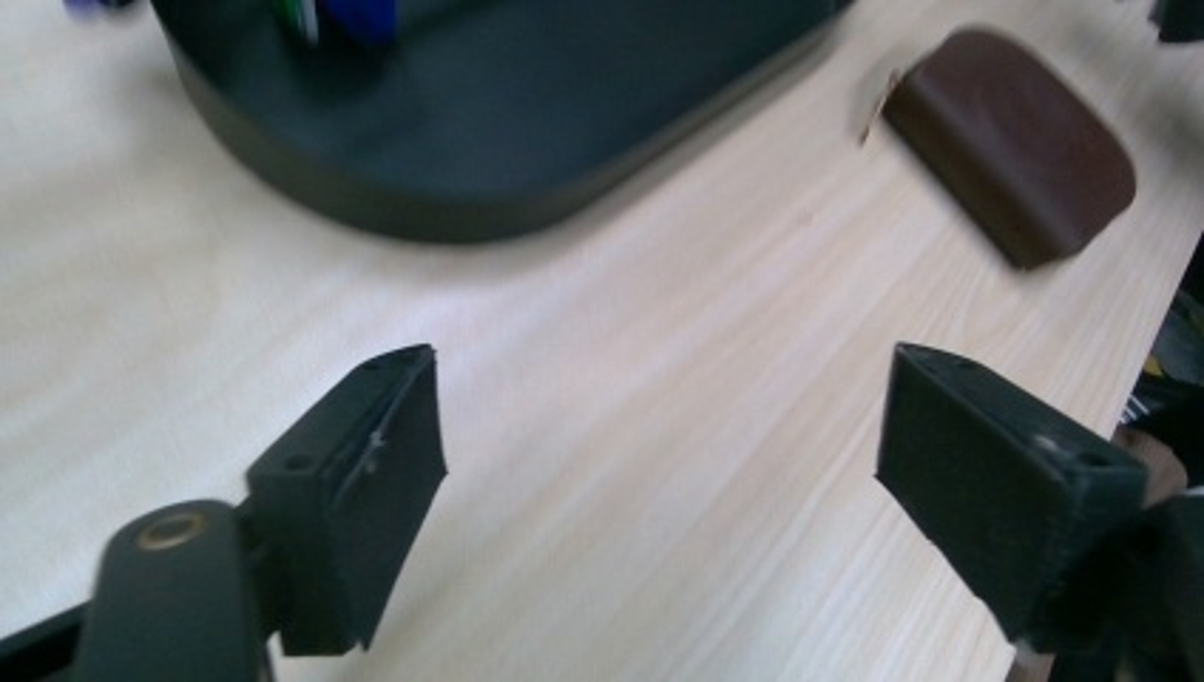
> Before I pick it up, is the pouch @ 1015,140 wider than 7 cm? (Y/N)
Y
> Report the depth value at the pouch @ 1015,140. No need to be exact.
25 cm
